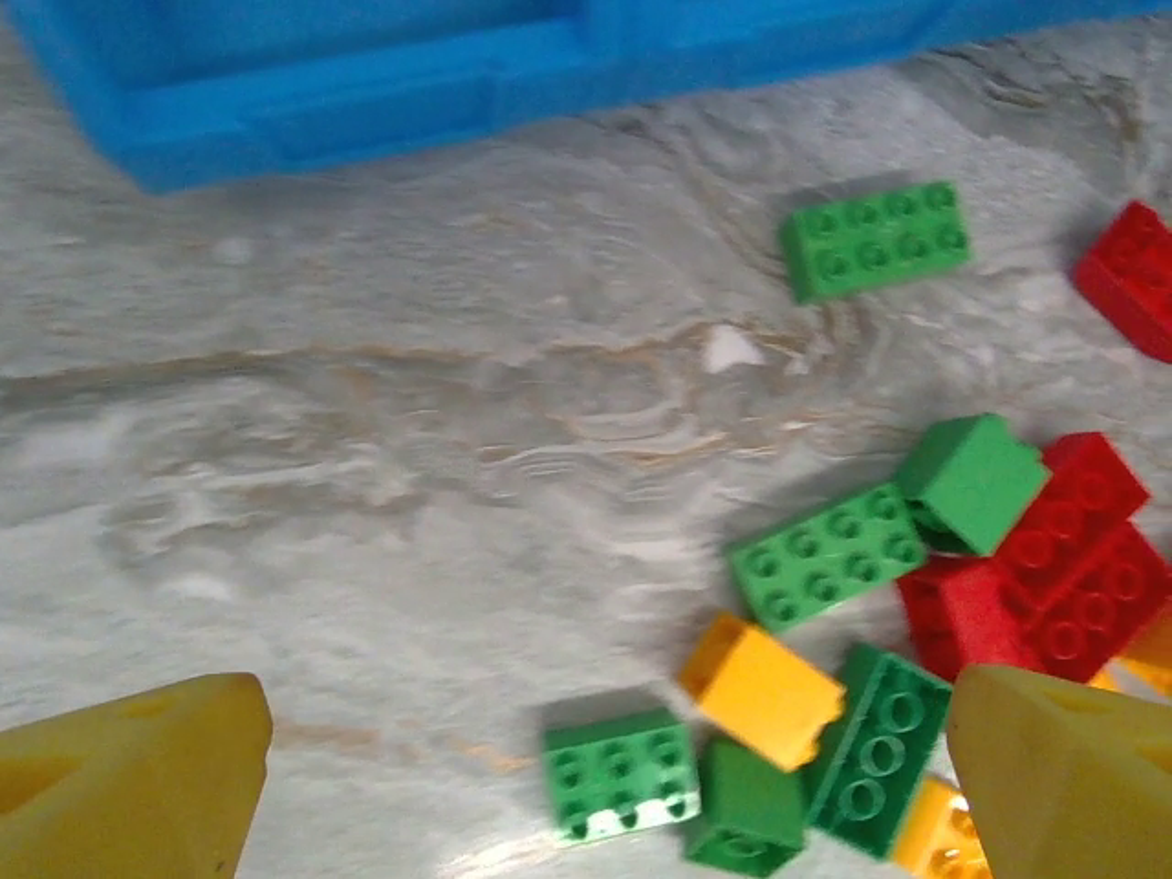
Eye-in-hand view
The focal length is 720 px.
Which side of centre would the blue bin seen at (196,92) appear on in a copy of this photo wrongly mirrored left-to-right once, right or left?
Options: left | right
right
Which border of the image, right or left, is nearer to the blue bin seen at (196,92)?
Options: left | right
left
